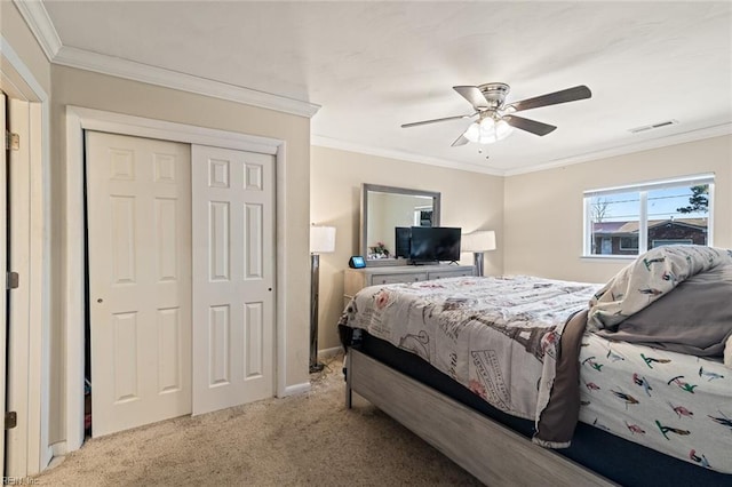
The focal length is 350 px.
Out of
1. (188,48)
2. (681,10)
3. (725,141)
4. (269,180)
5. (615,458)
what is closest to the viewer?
(615,458)

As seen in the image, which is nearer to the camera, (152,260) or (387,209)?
(152,260)

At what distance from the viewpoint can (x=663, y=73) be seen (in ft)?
7.72

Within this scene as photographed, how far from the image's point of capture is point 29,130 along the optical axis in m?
1.88

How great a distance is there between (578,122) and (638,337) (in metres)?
2.75

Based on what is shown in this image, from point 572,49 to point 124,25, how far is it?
255cm

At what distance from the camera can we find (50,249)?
2.04m

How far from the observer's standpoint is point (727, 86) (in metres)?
2.56

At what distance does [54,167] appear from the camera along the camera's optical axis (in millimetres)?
2070

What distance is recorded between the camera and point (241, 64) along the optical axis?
7.51ft

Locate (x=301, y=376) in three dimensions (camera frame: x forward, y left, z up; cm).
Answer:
(296, 55, -113)

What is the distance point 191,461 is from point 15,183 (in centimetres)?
182

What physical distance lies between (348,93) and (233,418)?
8.52 ft

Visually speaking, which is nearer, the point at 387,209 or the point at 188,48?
the point at 188,48

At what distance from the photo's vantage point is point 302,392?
2.93 meters

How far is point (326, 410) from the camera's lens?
104 inches

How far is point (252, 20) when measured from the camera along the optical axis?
1825mm

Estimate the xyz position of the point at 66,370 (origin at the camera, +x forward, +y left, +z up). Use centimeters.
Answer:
(211, 182, -77)

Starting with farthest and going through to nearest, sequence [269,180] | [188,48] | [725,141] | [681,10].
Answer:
[725,141]
[269,180]
[188,48]
[681,10]

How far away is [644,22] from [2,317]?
3671mm

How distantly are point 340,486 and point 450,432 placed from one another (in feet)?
2.11

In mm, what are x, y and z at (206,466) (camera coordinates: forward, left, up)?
(1987, 914, -1280)
